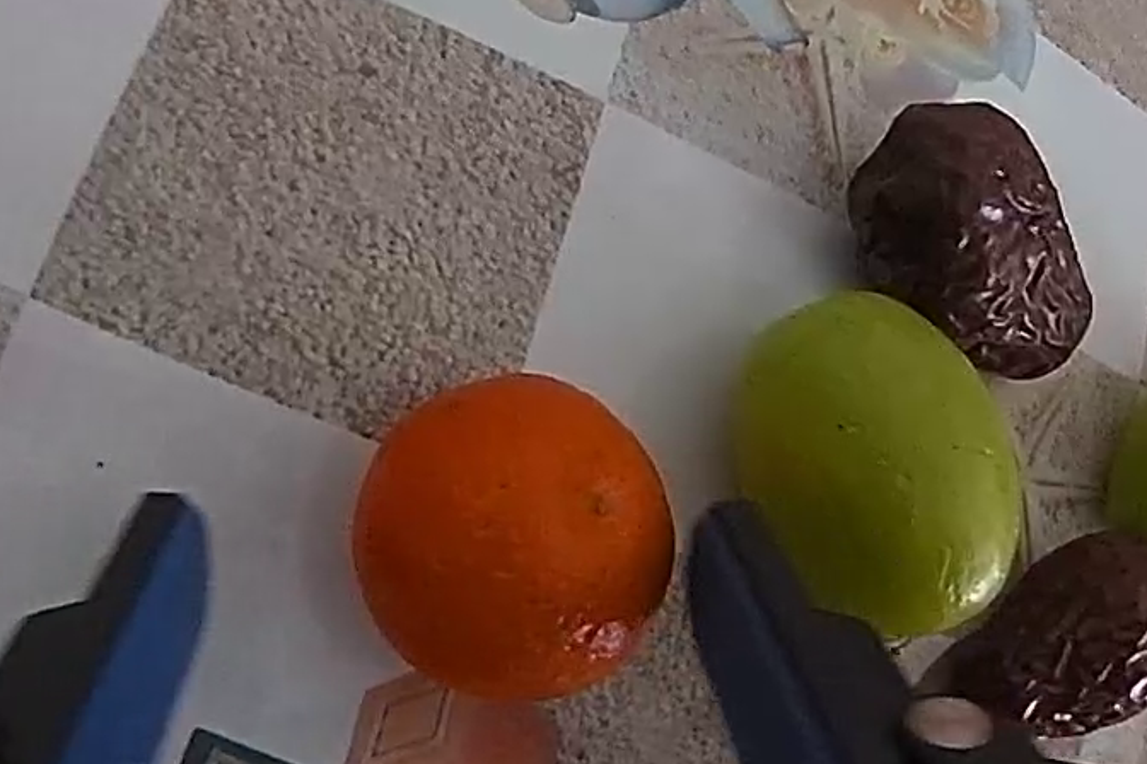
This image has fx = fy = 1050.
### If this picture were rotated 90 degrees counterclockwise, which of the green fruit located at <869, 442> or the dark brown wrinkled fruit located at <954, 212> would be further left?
The dark brown wrinkled fruit

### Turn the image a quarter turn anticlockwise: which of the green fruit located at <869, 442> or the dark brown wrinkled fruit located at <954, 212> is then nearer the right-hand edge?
The green fruit

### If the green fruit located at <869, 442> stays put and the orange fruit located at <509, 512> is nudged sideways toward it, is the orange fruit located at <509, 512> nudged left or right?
Right

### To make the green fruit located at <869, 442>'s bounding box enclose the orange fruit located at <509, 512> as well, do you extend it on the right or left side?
Left

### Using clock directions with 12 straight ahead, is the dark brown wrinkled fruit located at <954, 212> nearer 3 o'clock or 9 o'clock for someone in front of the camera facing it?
9 o'clock

